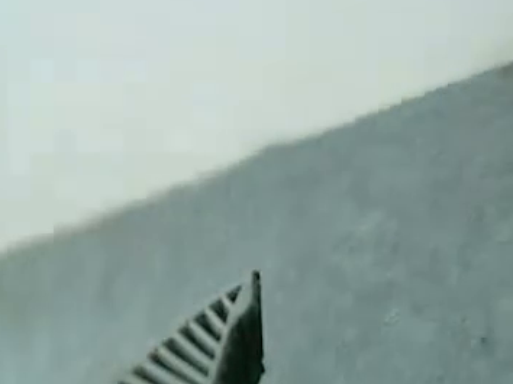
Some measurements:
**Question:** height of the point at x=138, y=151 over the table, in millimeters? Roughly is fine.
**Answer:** 41 millimeters.

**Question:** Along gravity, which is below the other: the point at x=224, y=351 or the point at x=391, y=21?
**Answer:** The point at x=391, y=21.

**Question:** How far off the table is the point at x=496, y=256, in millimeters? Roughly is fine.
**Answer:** 0 millimeters.

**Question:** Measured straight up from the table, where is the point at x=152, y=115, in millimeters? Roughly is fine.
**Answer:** 65 millimeters.

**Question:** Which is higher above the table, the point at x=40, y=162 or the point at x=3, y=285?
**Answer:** The point at x=40, y=162.

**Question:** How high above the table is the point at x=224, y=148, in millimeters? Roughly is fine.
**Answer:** 16 millimeters.

